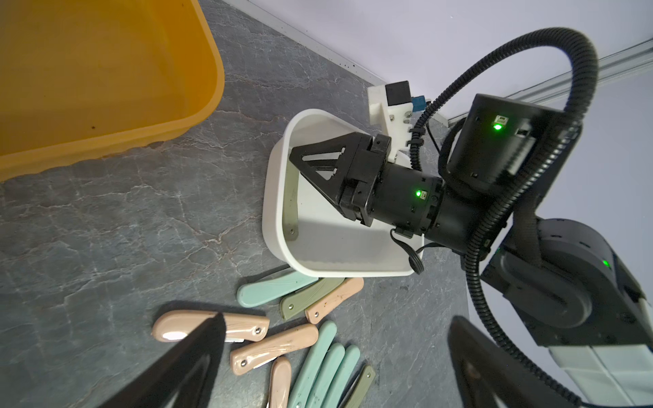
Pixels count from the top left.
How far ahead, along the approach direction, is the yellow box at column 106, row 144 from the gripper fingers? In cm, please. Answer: 7.3
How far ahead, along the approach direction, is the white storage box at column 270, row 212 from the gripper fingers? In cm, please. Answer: 13.3
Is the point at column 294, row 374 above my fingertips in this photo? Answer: no
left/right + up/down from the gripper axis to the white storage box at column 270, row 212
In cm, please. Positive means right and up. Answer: [-5.7, -2.2]
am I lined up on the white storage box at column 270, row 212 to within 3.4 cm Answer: no
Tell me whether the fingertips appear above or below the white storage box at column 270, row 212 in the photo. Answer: below
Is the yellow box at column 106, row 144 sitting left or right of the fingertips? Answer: left
